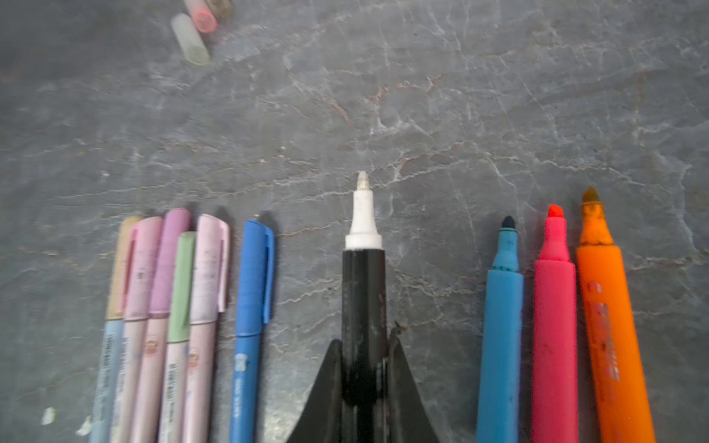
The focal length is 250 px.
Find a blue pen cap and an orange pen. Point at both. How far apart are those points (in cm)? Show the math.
Blue pen cap: at (257, 245), depth ≈ 14.4 cm
Orange pen: at (619, 379), depth ≈ 9.8 cm
Offset across the image ≈ 16.7 cm
Depth offset = 14.4 - 9.8 = 4.6 cm
Total distance = √(offset across the image² + depth offset²) = √(16.7² + 4.6²) = 17.3 cm
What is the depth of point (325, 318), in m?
0.139
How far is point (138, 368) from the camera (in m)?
0.146
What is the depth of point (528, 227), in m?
0.129
